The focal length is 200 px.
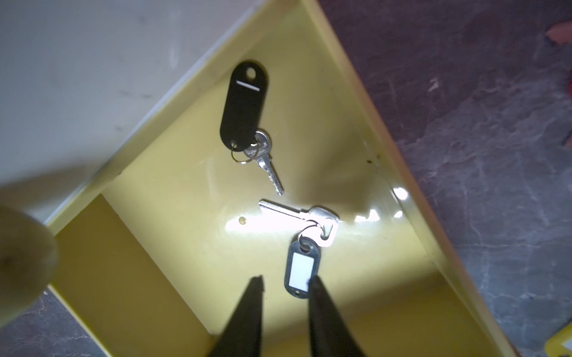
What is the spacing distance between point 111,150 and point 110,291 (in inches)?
5.03

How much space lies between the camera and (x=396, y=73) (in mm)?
108

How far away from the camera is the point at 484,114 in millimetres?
103

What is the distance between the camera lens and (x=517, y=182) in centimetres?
10.7

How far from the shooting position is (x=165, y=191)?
0.150 meters

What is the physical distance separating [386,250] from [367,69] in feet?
0.344

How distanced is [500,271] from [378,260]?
67mm

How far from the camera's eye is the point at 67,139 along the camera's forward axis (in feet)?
0.160

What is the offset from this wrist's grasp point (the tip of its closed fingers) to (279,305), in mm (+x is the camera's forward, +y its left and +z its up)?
(66, 3, -48)

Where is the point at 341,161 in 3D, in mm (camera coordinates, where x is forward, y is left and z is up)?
(125, -37, 7)

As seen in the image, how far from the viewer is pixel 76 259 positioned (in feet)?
0.427

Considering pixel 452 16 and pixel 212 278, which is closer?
pixel 452 16

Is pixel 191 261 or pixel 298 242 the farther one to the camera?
pixel 191 261

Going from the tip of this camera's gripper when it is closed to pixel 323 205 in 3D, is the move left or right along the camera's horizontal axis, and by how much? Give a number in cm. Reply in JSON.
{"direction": "right", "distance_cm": 2.7}

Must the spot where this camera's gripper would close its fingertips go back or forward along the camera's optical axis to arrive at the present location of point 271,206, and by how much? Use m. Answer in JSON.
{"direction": "forward", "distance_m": 0.047}

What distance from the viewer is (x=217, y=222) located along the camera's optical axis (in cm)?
15.5

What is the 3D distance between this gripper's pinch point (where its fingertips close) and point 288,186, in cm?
6.0

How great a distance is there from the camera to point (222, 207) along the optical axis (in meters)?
0.150

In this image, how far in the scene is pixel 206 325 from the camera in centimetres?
18.4

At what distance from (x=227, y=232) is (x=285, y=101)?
0.330 ft

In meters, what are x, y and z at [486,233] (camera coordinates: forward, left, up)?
(0.116, -0.118, -0.032)

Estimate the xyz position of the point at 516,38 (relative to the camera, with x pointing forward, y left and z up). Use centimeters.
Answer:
(9.4, -11.0, 6.0)

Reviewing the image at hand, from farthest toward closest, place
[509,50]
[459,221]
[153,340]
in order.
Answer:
[153,340]
[459,221]
[509,50]

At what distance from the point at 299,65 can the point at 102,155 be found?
0.100 metres

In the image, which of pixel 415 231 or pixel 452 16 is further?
pixel 415 231

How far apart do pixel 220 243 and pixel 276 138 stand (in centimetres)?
9.1

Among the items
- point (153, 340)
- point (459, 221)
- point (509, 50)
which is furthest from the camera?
point (153, 340)
